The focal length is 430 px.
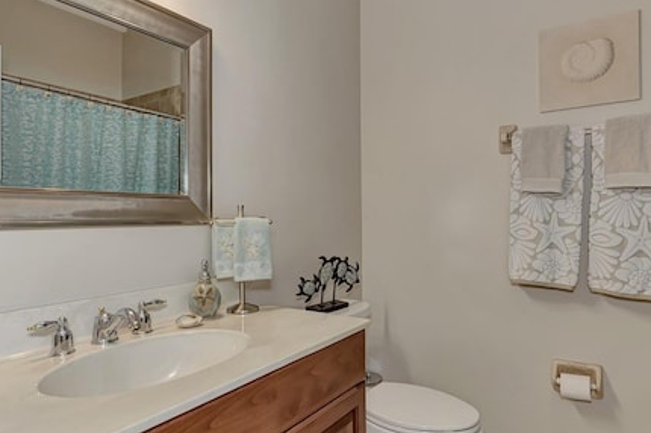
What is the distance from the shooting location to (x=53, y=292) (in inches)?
41.4

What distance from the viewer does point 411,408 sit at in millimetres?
1568

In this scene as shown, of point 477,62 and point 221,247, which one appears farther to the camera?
point 477,62

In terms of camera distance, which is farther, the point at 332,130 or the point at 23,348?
the point at 332,130

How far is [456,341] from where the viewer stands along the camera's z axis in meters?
2.02

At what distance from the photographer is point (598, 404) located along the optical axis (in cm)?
172

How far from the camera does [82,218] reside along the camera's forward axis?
1110 millimetres

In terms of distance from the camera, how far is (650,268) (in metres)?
1.54

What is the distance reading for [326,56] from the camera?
2050mm

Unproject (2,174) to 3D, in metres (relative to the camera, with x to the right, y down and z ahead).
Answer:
(-0.73, -0.09, 0.98)

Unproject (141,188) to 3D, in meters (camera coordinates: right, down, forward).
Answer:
(-0.54, -0.08, 1.27)

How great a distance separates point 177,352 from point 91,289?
0.27 meters

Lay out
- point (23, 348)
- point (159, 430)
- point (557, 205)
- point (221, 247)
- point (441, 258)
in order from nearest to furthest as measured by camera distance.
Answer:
point (159, 430) < point (23, 348) < point (221, 247) < point (557, 205) < point (441, 258)

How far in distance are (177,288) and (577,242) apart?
1486mm

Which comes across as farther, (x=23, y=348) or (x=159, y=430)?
(x=23, y=348)

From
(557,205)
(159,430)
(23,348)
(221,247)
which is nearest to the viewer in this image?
(159,430)

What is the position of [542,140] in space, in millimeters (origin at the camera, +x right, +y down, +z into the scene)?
(879, -309, 1743)

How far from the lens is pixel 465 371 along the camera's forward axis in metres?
2.00

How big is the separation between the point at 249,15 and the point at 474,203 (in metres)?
1.25

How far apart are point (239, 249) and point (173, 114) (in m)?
0.47

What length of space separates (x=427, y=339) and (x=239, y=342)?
126 centimetres

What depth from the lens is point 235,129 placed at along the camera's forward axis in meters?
1.56

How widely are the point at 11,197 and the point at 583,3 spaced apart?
6.82ft
